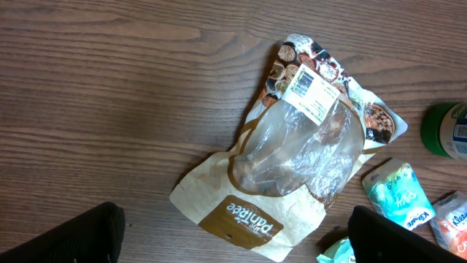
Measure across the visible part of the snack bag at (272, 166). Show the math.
True size ≈ 21.4 cm
Endpoints: (213, 233), (351, 78)
Size in the image = √((351 - 213)² + (233 - 78)²) = 208 px
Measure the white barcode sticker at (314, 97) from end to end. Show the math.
True size ≈ 4.5 cm
Endpoints: (292, 80), (329, 108)
Size in the image = √((329 - 292)² + (108 - 80)²) = 46 px
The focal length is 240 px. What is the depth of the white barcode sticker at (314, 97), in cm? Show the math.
Depth = focal length · true size / size in the image = 240 · 4.5 / 46 = 23.5 cm
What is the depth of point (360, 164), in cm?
24.4
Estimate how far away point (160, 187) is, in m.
0.260
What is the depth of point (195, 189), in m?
0.240
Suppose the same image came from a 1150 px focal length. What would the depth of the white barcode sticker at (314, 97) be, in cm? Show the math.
Depth = focal length · true size / size in the image = 1150 · 4.5 / 46 = 112.5 cm
